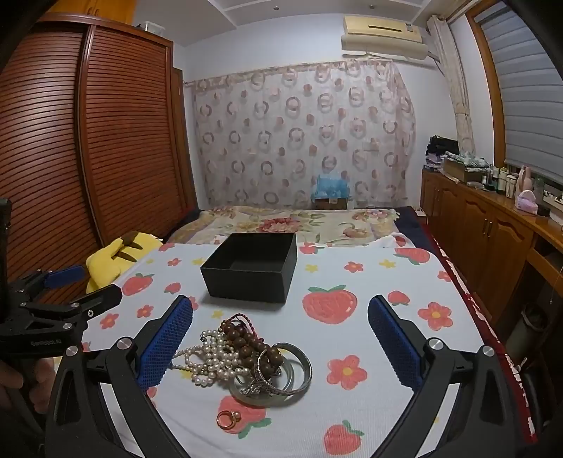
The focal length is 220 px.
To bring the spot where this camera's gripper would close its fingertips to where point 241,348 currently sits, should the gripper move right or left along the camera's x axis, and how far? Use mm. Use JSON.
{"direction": "left", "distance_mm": 43}

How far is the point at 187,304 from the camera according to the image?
100 millimetres

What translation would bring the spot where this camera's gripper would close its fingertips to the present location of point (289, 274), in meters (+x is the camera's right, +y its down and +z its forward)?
(0.013, 0.021, 0.207)

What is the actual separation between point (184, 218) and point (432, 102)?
2525 millimetres

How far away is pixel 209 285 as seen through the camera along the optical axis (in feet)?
1.055

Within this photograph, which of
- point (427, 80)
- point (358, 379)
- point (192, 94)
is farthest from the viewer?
point (192, 94)

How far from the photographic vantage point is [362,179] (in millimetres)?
2014

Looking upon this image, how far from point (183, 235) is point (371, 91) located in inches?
81.04

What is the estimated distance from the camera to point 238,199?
2.375 metres

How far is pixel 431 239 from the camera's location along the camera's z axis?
0.965 meters

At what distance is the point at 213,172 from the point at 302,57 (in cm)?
160.4

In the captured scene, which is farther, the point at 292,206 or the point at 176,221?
the point at 292,206

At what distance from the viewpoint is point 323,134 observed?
6.329 feet

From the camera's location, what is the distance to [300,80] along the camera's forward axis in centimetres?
172.2

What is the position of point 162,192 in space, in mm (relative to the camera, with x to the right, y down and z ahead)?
(-732, -278, 1185)

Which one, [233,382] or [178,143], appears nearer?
[233,382]

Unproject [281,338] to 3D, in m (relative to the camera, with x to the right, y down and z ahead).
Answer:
(0.001, 0.125, 0.250)

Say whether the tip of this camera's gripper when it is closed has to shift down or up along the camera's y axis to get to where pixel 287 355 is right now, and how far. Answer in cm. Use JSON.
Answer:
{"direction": "down", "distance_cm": 10.0}

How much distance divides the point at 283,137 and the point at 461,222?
1781 millimetres

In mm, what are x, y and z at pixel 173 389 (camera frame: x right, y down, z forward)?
(-121, 172, 179)

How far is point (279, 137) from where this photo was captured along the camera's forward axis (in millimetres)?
2015

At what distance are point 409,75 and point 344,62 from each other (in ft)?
2.241

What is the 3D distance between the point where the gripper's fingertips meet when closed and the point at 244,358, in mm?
123

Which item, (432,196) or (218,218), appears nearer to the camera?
(218,218)

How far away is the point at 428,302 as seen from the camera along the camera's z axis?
0.258 m

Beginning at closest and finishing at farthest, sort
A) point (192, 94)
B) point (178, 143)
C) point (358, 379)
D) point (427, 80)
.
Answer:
point (358, 379), point (178, 143), point (427, 80), point (192, 94)

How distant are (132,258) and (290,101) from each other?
1.947 m
